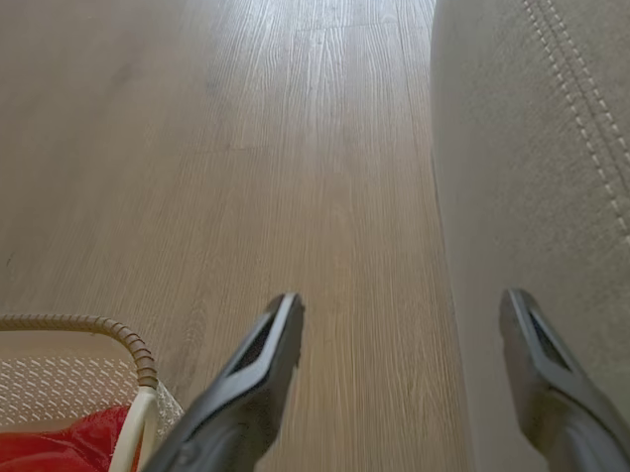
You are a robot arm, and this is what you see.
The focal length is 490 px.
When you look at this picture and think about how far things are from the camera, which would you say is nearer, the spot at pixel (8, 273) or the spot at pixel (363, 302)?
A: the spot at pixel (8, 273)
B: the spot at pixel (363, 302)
B
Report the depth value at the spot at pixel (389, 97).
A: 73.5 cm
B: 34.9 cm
A
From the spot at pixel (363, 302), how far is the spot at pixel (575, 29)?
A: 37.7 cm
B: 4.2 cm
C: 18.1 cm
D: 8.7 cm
A
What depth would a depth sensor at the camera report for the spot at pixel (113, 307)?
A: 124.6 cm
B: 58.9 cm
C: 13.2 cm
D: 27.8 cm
B
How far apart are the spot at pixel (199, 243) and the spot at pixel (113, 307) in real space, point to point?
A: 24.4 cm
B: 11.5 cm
B
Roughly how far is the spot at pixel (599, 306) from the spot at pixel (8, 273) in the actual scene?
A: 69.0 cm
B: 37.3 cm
A
